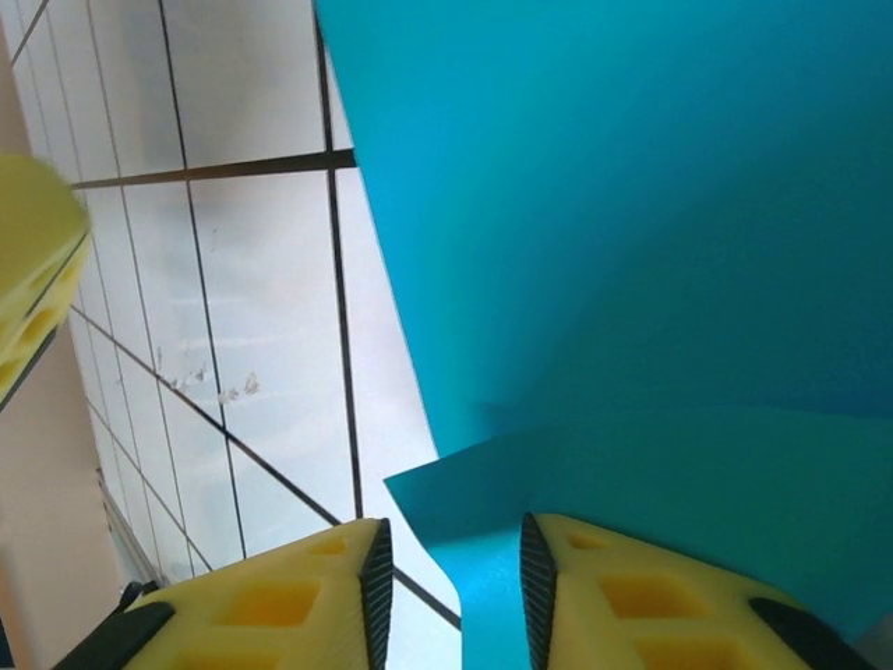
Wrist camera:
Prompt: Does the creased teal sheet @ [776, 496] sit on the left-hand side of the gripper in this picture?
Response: No.

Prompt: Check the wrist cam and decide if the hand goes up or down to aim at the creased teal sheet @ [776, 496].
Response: up

